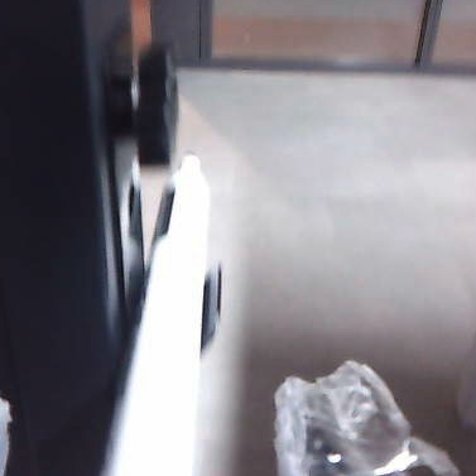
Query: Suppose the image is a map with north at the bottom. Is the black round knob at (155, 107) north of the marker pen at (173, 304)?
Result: no
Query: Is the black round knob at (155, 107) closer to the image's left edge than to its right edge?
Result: yes
